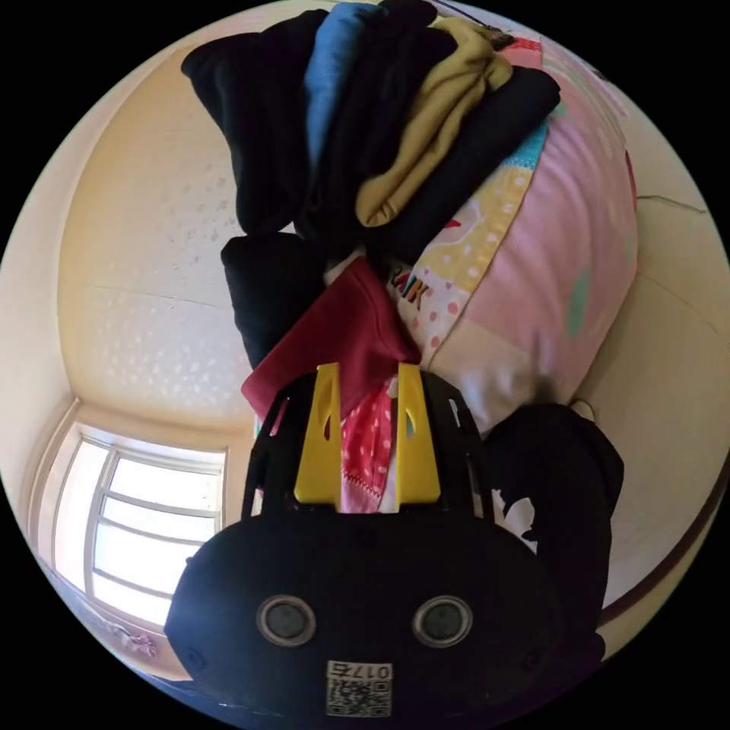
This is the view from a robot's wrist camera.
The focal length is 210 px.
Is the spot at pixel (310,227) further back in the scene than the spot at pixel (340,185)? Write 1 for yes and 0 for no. 1
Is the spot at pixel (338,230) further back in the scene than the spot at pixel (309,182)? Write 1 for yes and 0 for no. 1
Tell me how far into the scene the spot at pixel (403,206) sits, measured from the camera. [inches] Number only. 7.9
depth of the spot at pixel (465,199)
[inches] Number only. 7.0
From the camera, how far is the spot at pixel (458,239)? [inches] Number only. 7.5
